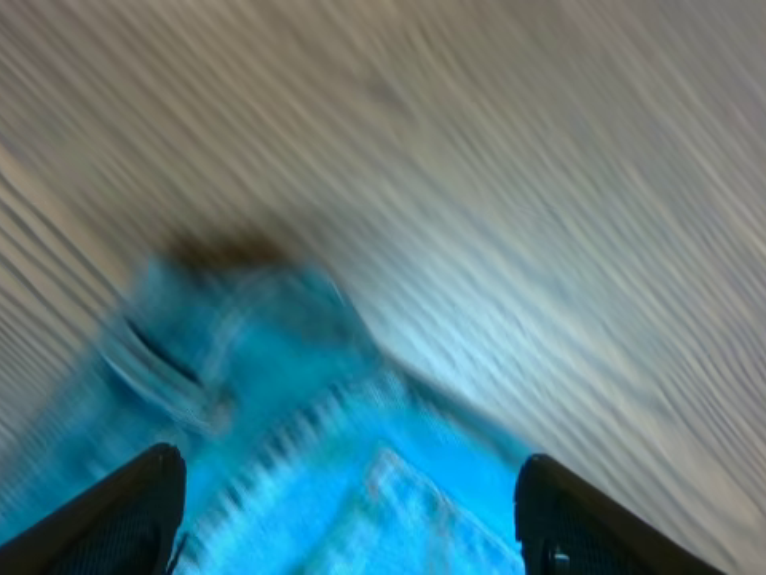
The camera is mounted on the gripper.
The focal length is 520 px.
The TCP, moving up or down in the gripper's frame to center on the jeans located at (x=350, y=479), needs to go 3.6 in down.
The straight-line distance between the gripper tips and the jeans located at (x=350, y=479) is 4.9 in.
